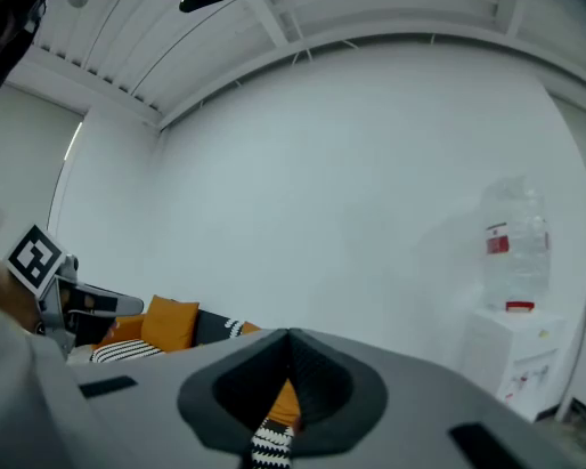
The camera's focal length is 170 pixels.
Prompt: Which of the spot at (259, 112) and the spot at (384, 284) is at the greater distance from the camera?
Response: The spot at (259, 112).

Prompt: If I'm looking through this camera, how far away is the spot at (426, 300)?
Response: 60.4 cm.

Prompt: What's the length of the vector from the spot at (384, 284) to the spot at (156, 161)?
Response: 260.0 cm.

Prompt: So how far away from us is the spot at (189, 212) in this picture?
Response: 128.2 cm.

